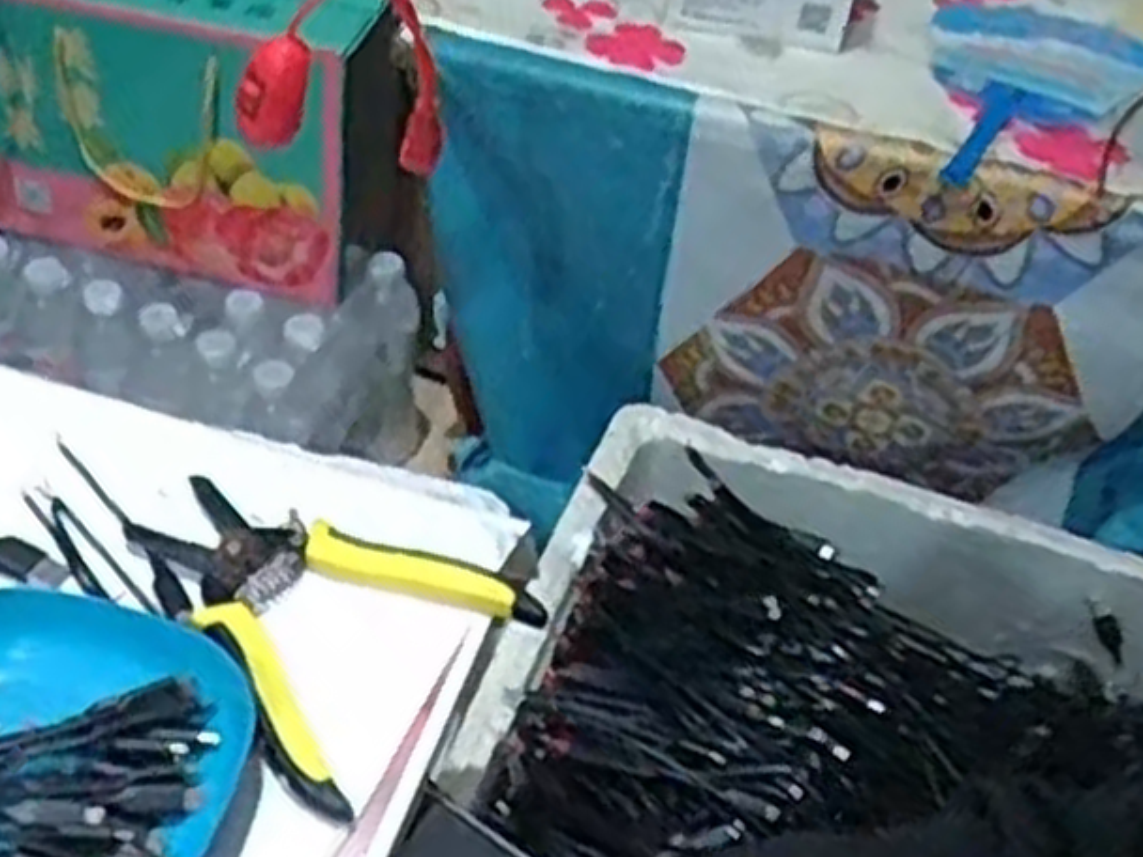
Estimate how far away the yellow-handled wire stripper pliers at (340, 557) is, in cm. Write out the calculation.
Opposite edges: (121, 517), (544, 614)
Actual size across the view: about 16.9 cm
Size in the image = sqrt((544 - 121)^2 + (614 - 517)^2) = 434 px
Focal length: about 1380 px
Distance from the camera = focal length * actual size / size in the image = 1380 * 16.9 / 434 = 53.7 cm
